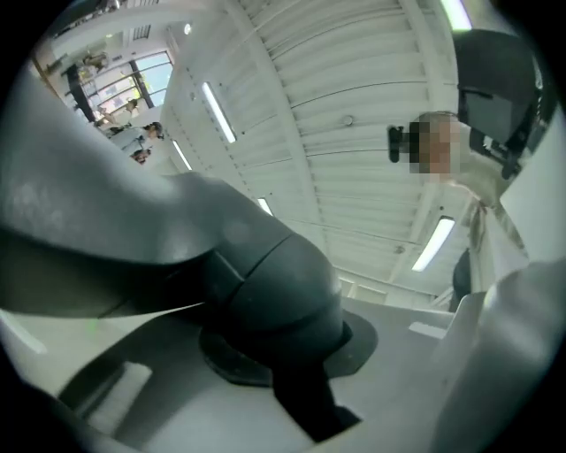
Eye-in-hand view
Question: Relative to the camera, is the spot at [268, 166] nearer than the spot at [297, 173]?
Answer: no

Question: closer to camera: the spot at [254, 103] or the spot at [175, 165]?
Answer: the spot at [254, 103]

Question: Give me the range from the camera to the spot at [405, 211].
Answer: 1.48 m

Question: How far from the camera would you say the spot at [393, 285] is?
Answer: 2.57 m

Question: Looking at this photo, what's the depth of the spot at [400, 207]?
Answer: 1.50 m

